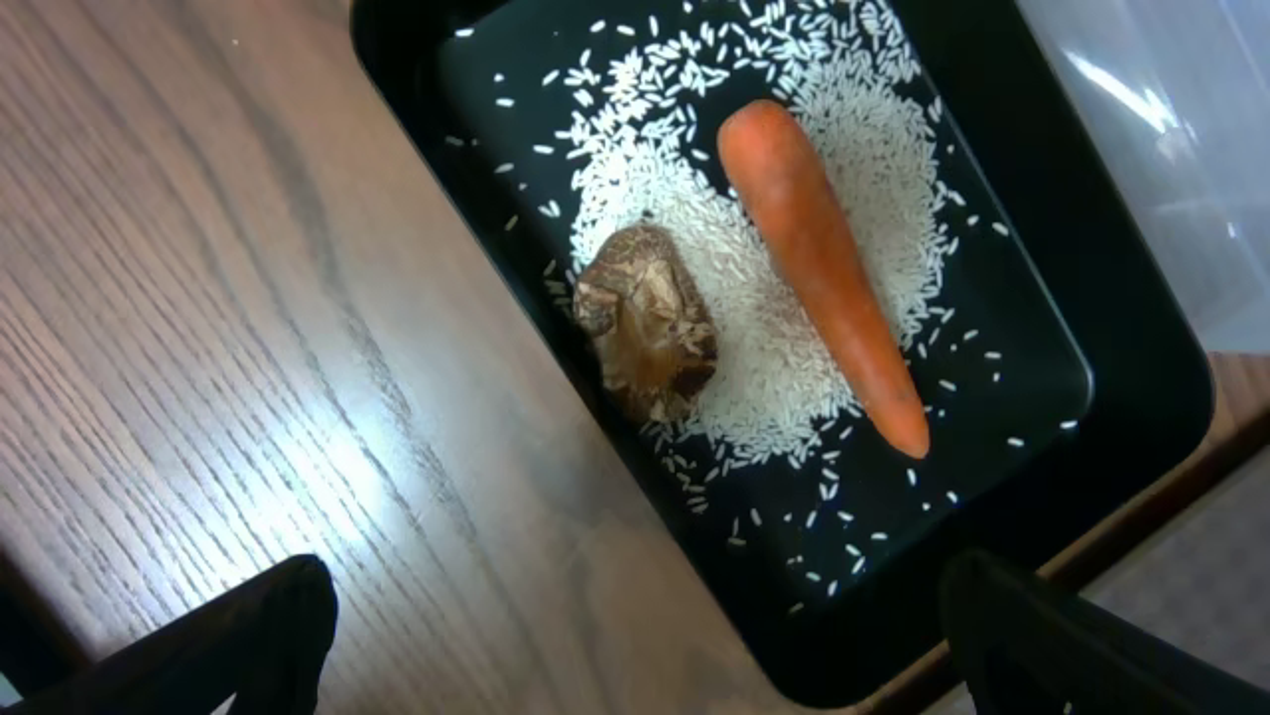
The smooth tapered orange carrot @ [774, 167], length end to end?
Options: 276 mm | 193 mm | 95 mm | 135 mm
135 mm
From the camera's point of view, is the smooth tapered orange carrot @ [774, 167] or the shallow black tray @ [1092, 334] farther away?
Options: the shallow black tray | the smooth tapered orange carrot
the shallow black tray
Jaw opening for the smooth tapered orange carrot @ [774, 167]?
23 mm
